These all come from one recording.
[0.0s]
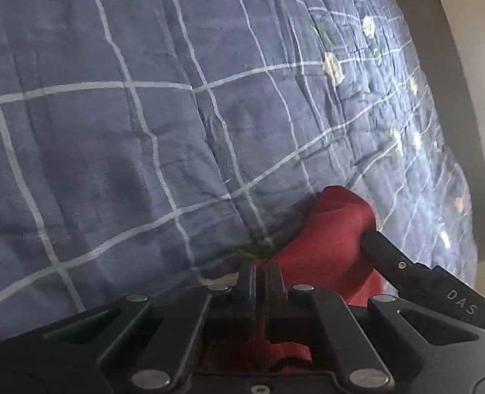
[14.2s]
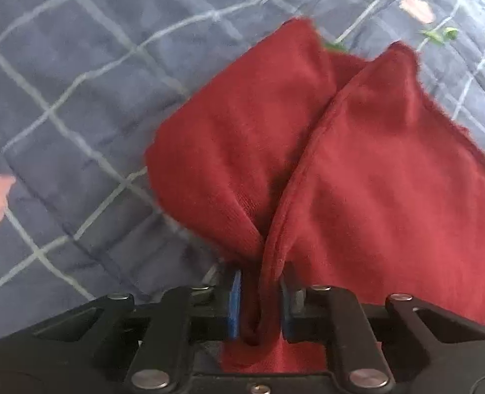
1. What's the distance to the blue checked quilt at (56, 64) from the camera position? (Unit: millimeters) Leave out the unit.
192
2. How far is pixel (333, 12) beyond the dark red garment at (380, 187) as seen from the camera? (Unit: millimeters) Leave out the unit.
73
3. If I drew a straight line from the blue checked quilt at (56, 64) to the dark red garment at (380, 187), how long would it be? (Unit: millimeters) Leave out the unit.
207
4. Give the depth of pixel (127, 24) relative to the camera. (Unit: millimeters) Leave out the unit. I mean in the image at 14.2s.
214
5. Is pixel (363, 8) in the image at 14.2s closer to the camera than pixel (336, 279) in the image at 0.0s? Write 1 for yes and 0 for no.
0
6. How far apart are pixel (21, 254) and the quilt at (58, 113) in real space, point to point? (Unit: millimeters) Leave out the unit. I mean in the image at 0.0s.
56
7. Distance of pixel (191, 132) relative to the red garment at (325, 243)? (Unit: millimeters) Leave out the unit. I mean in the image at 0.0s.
97
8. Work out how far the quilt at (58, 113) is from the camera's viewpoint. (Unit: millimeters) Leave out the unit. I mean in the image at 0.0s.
132
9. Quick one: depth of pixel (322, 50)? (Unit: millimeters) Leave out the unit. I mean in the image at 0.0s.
354
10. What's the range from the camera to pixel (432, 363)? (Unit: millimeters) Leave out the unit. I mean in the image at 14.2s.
61
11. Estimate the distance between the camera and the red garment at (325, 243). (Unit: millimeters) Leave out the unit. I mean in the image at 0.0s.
209
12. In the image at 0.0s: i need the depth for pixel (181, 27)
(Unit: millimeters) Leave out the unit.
197
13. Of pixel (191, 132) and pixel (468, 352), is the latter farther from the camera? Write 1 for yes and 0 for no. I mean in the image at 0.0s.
0
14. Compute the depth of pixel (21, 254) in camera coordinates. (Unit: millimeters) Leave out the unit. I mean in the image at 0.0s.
114
